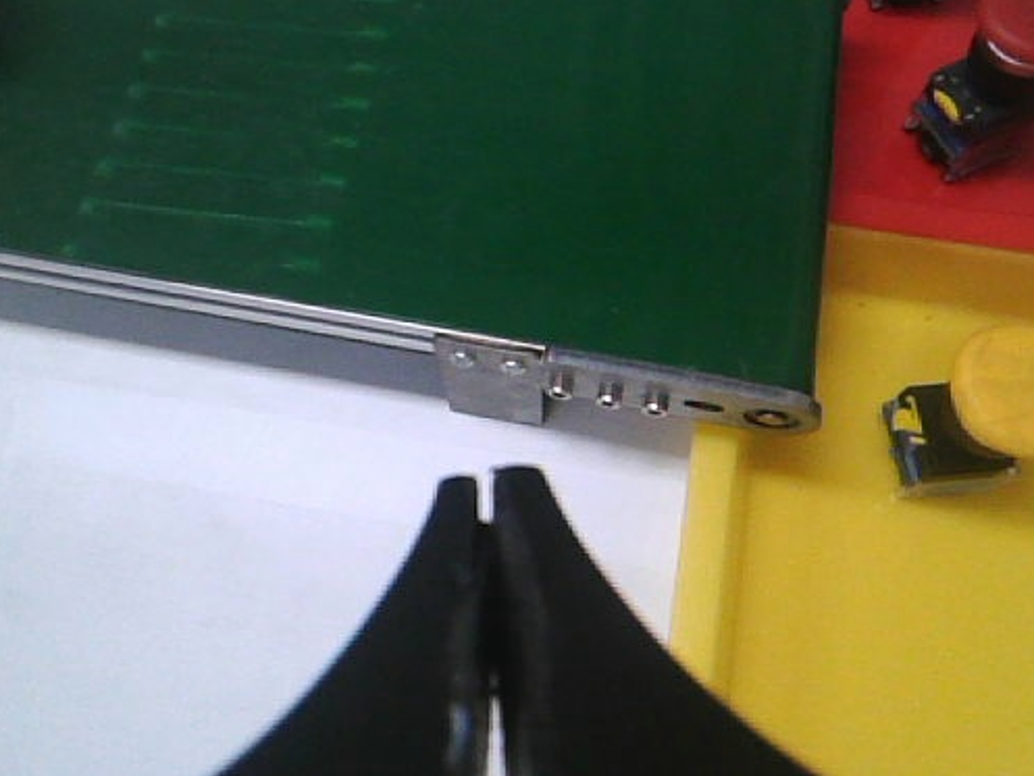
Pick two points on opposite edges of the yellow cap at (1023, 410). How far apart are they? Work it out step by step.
True size ≈ 3.6 cm
Opposite edges: (1023, 327), (1023, 456)
Size in the image = 456 - 327 = 129 px
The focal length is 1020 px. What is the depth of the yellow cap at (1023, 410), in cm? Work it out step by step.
Depth = focal length × true size / size in the image = 1020 × 3.6 / 129 = 28.5 cm
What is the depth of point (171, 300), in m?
0.320
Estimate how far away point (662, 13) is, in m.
0.347
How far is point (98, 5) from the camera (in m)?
0.359
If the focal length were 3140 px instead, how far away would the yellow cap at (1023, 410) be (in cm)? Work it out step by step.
Depth = focal length × true size / size in the image = 3140 × 3.6 / 129 = 87.6 cm
